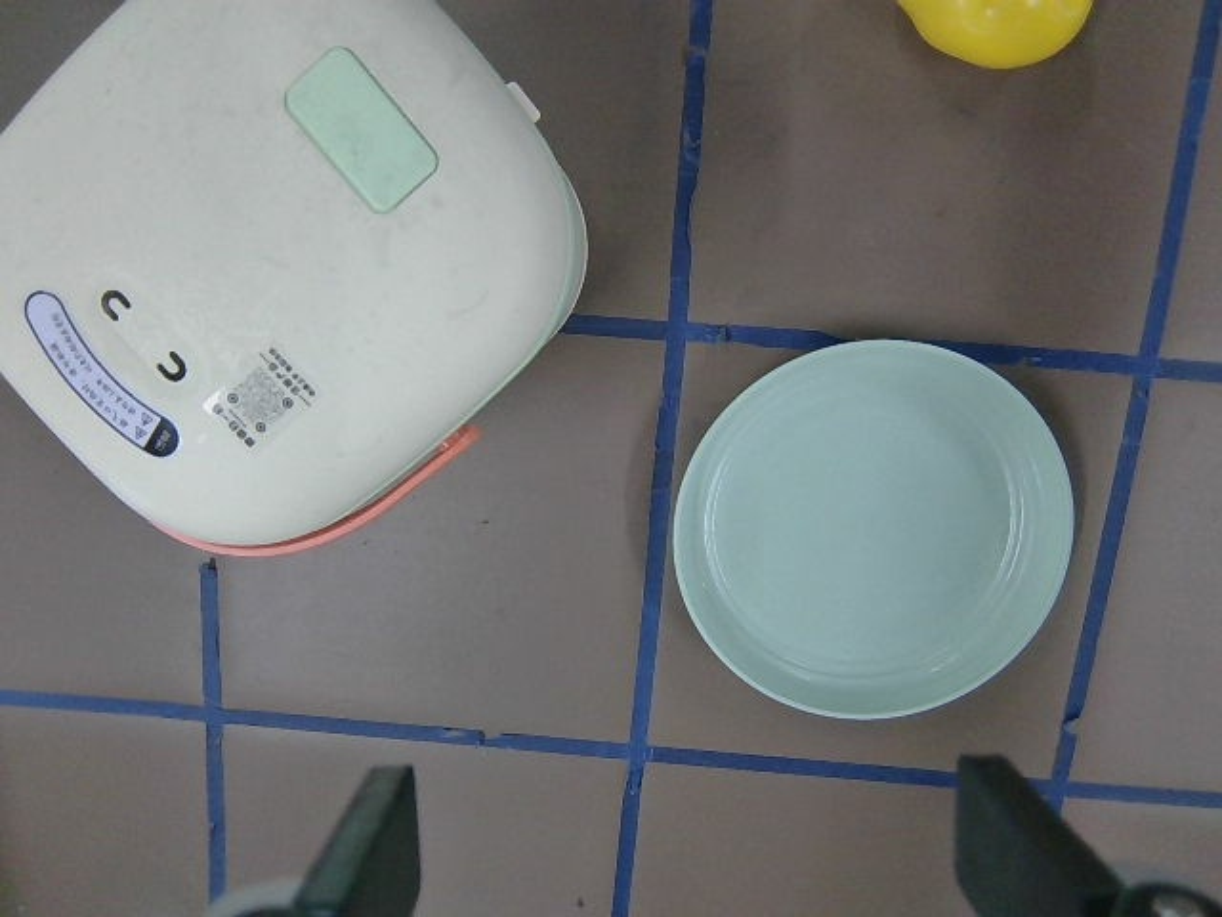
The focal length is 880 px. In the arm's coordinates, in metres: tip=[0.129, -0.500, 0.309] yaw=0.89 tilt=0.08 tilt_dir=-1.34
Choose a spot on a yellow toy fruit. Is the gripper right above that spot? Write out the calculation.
Yellow toy fruit: at (990, 33)
Where the gripper would land: (670, 473)
Error right in the picture ≈ 0.139 m
Error up in the picture ≈ 0.202 m
Picture right, in the arm's axes = (cos(yaw), sin(yaw)) = (cos(0.89), sin(0.89)) = (0.629, 0.777)
Picture up, in the arm's axes = (-sin(yaw), cos(yaw)) = (-0.777, 0.629)
Move = error right × picture right + error up × picture up = 0.139 × (0.629, 0.777) + 0.202 × (-0.777, 0.629) = (-0.070, 0.235) m
New position = tip + move = (0.129, -0.500) + (-0.070, 0.235) = (0.059, -0.265) m
Distance to move = √((-0.070)² + 0.235²) = 0.245 m
Lined up (within 0.02 m)? 0.245 ≥ 0.02, so no
